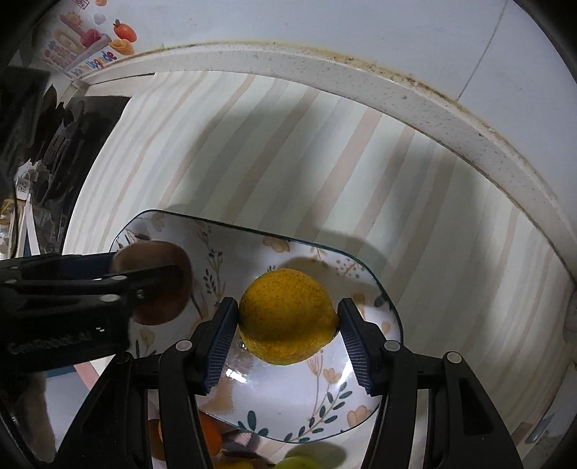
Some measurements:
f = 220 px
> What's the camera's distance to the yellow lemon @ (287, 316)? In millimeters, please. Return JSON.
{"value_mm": 104}
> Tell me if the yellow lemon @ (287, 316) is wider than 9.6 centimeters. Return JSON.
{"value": false}
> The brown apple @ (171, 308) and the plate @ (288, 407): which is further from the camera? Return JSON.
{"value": "plate"}
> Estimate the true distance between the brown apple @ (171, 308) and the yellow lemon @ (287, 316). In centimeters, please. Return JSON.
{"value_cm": 7.5}
